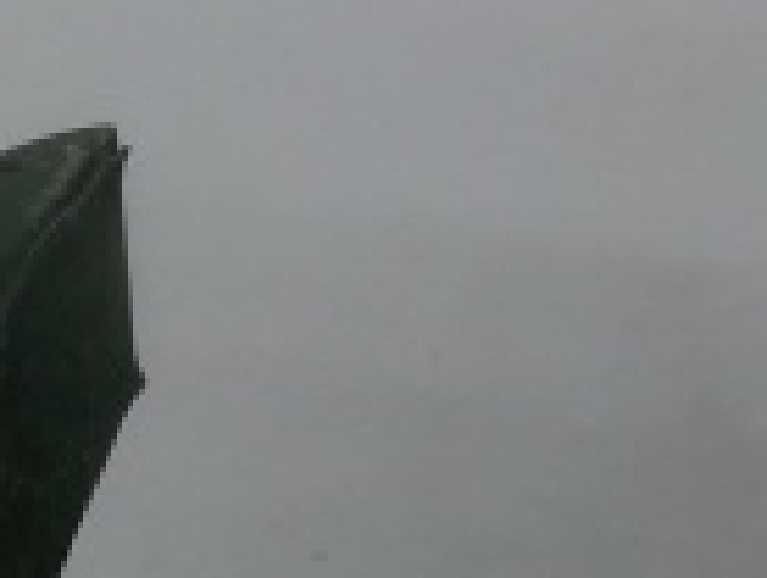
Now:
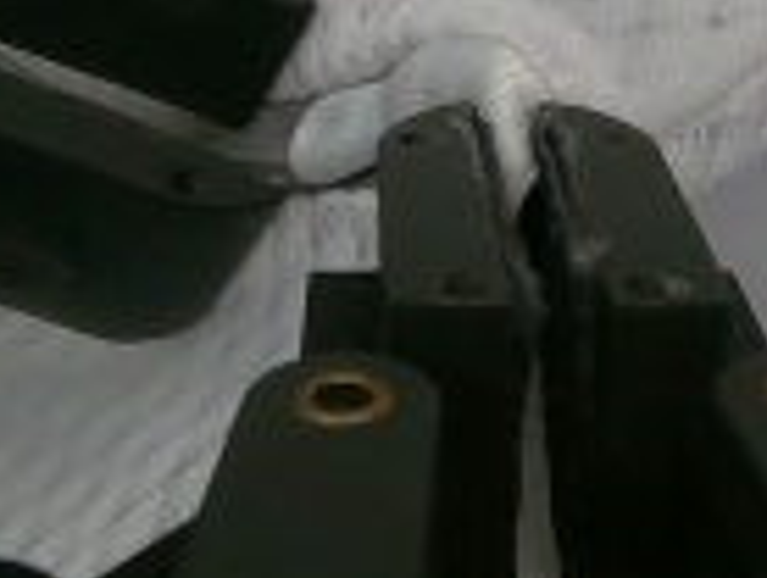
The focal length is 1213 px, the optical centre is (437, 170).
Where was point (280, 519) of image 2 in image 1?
on the gripper
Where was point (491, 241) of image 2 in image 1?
on the gripper
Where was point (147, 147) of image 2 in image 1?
moved
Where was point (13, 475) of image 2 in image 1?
out of view
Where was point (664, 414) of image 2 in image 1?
on the gripper
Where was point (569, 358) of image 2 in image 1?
on the gripper
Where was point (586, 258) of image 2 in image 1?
on the gripper
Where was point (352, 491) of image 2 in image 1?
on the gripper
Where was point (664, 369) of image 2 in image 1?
on the gripper
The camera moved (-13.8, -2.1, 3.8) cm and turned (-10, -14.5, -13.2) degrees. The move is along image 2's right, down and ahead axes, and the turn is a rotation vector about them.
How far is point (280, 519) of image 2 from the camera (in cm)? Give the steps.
In image 1: it moves with the camera, so can't triangulate
Estimated depth ≈ 6.0 cm
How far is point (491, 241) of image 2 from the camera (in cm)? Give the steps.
In image 1: it moves with the camera, so can't triangulate
Estimated depth ≈ 8.4 cm
